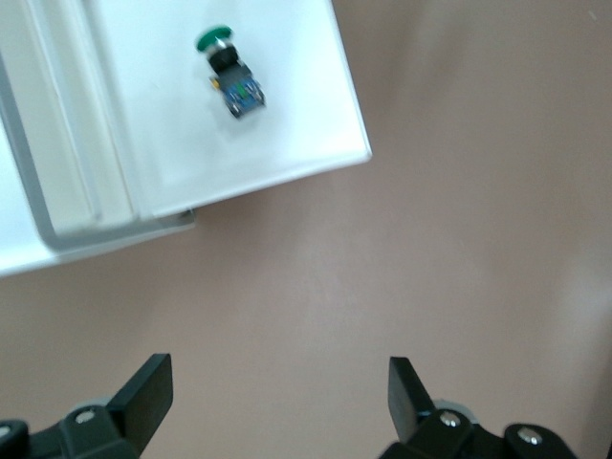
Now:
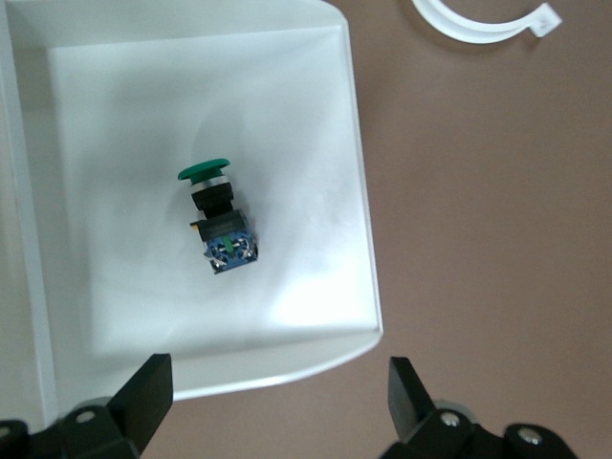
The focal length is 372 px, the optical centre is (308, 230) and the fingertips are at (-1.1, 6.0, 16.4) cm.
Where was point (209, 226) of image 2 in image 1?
[223, 75]
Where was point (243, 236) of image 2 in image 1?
[250, 82]
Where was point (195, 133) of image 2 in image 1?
[202, 14]
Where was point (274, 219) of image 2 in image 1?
[274, 78]
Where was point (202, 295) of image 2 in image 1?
[228, 140]
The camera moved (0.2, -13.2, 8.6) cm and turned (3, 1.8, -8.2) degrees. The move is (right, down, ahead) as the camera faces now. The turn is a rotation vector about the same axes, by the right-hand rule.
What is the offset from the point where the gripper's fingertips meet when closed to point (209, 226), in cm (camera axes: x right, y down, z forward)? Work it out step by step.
Match in image 1: (223, 75)
Lens distortion: small
Corrected for the turn = (223, 75) rotated by (-3, -1.8, 8.2) degrees = (234, 85)
Shift in y = 85 - 226 = -141 px
Pixels from centre = 85 - 230 = -145 px
Depth = (focal length * move down - pixels from centre * move ahead) / shift = (372 * (-13.2) - (-145) * 8.6) / (-141) = (-4910.4 - (-1247)) / (-141) = -3663.4 / (-141) = 26.0 cm
Right of the camera = (x - centre x) * depth / focal length = (209 - 308) * 26.0 / 372 = -6.9 cm
Down from the camera = (y - centre y) * depth / focal length = (226 - 230) * 26.0 / 372 = -0.3 cm
From the fingertips = (right, down, depth) - fingertips = (-6.9, -0.3, 26.0) - (-1.1, 6.0, 16.4) = (-5.8, -6.3, 9.6) cm
Between the fingers? no
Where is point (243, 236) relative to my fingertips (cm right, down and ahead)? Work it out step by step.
Match in image 1: (250, 82)
Lens distortion: small
Corrected for the turn = (250, 82) rotated by (-3, -1.8, 8.2) degrees = (259, 96)
Shift in y = 96 - 236 = -140 px
Pixels from centre = 96 - 230 = -134 px
Depth = (focal length * move down - pixels from centre * move ahead) / shift = (372 * (-13.2) - (-134) * 8.6) / (-140) = (-4910.4 - (-1152.4)) / (-140) = -3758 / (-140) = 26.8 cm
Right of the camera = (x - centre x) * depth / focal length = (243 - 308) * 26.8 / 372 = -4.7 cm
Down from the camera = (y - centre y) * depth / focal length = (236 - 230) * 26.8 / 372 = 0.4 cm
From the fingertips = (right, down, depth) - fingertips = (-4.7, 0.4, 26.8) - (-1.1, 6.0, 16.4) = (-3.6, -5.6, 10.4) cm
Between the fingers? no
